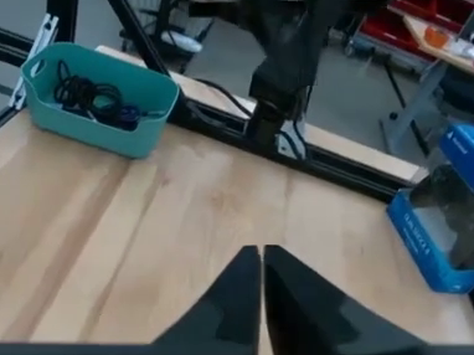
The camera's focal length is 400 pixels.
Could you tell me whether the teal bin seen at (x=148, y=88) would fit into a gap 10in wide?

yes

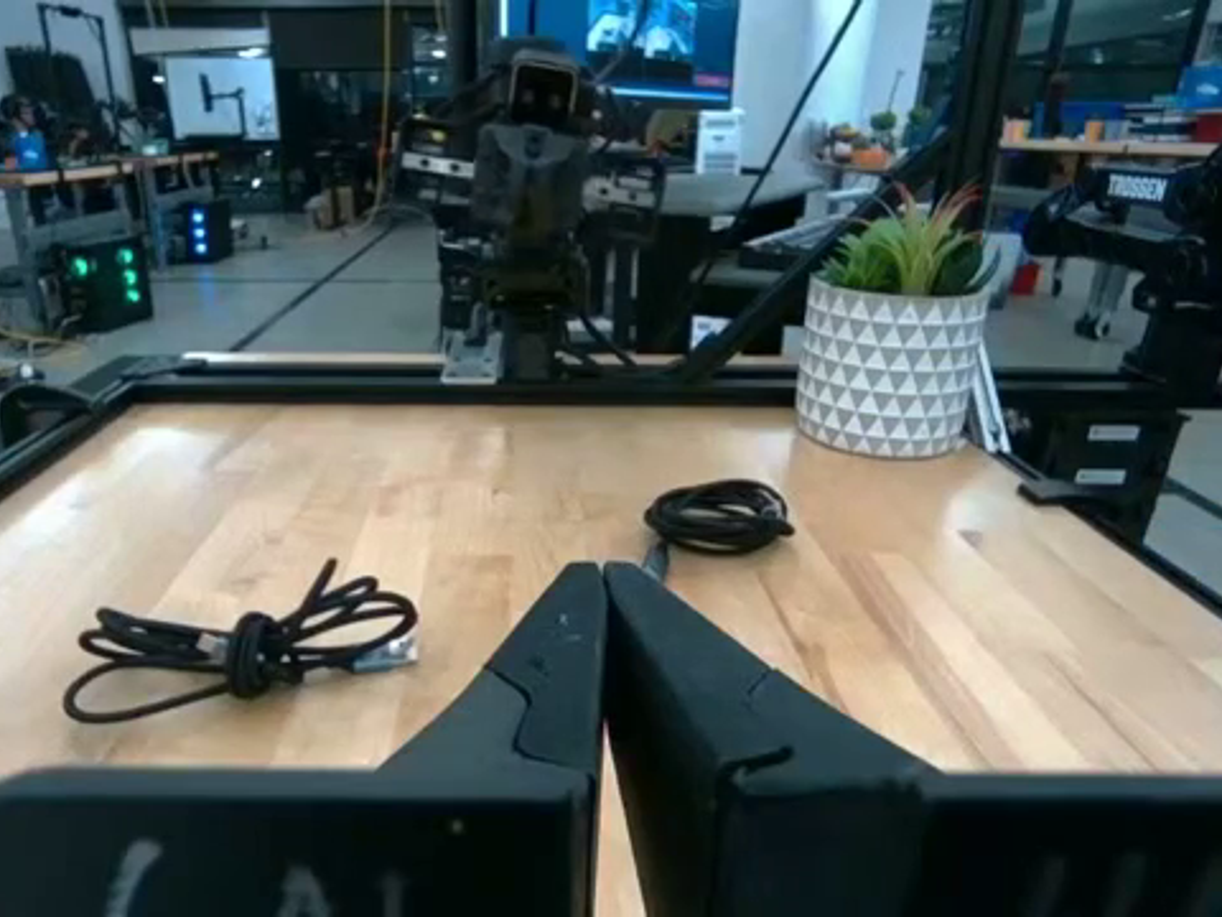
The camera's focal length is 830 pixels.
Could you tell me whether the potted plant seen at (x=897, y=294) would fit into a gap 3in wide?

no

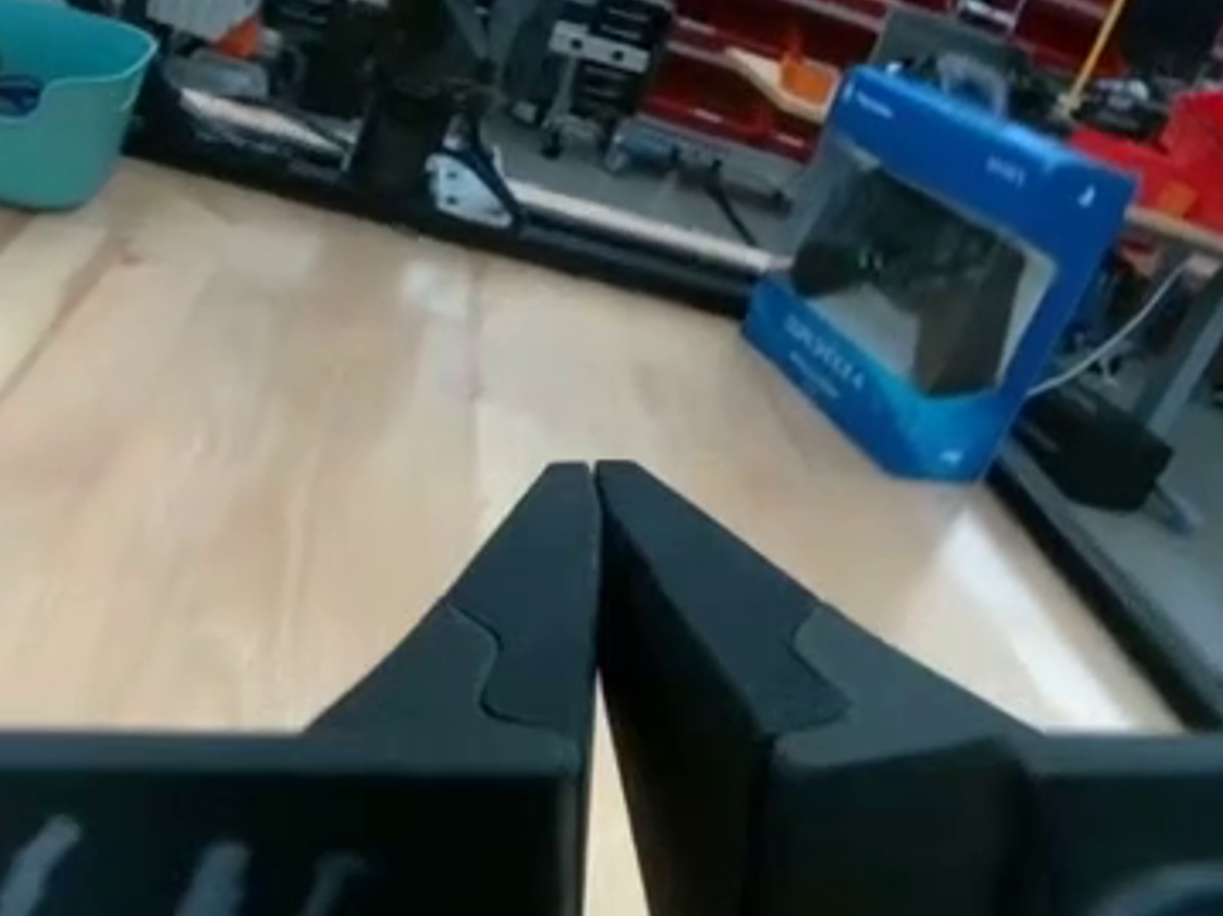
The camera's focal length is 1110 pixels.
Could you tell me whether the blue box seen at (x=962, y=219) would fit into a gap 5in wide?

no

